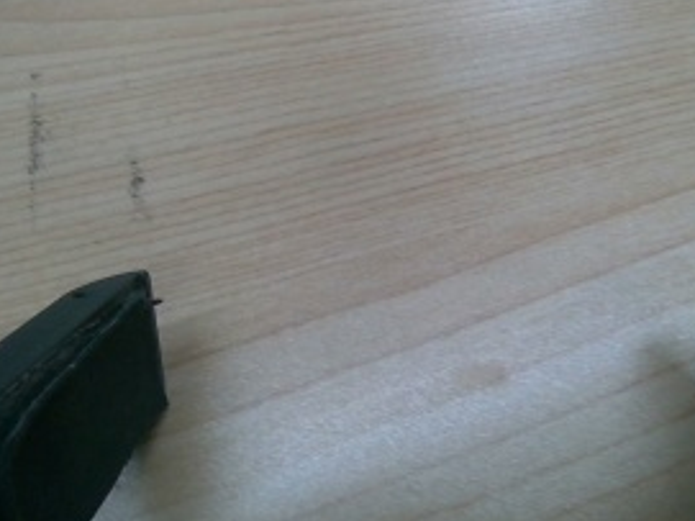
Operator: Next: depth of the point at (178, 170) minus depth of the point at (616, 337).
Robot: The additional distance from the camera to the point at (178, 170), beyond the point at (616, 337), is 0.8 inches.
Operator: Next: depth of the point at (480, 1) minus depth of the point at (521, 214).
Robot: The additional distance from the camera to the point at (480, 1), beyond the point at (521, 214), is 1.1 inches.
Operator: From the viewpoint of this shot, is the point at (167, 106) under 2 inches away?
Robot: No
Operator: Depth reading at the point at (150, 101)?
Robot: The estimated depth of the point at (150, 101) from the camera is 4.9 inches.
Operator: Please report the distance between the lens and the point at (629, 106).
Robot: The camera is separated from the point at (629, 106) by 4.7 inches.
